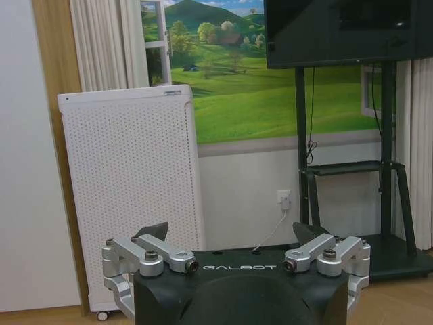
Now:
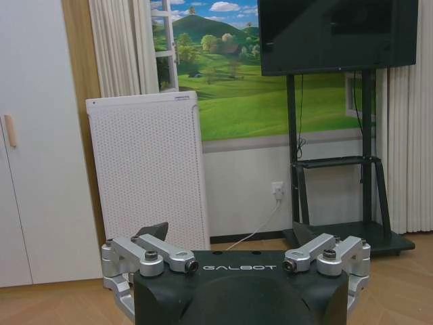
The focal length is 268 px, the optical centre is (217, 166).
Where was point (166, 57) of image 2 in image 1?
[158, 48]
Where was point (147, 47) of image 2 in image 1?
[135, 35]
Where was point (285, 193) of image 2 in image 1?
[293, 203]
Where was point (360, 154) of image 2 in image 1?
[379, 159]
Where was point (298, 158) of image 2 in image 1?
[308, 164]
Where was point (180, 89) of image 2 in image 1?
[172, 84]
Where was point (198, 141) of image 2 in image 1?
[192, 144]
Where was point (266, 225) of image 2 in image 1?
[271, 239]
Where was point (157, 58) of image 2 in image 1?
[148, 49]
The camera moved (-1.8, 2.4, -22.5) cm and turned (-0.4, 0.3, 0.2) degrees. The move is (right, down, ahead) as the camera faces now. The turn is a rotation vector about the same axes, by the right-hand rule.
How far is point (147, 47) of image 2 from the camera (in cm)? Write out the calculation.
Match in image 1: (135, 35)
Lens distortion: small
Corrected for the turn = (135, 35) rotated by (0.4, -0.3, -0.2) degrees = (133, 33)
Parallax in x = 133 − 147 = -14 px
Pixels from centre = 133 − 217 = -84 px
Depth = (focal length × move right − pixels from centre × move ahead) / parallax = (268 × (-1.8) − (-84) × (-22.5)) / (-14) = (-482.4 − 1890) / (-14) = -2372.4 / (-14) = 169.5 cm
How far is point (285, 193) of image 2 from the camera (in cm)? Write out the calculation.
Match in image 1: (293, 203)
Lens distortion: small
Corrected for the turn = (293, 203) rotated by (0.4, -0.3, -0.2) degrees = (292, 201)
Parallax in y = 201 − 193 = 8 px, too small to triangulate
Estimated depth ≈ 197.1 cm
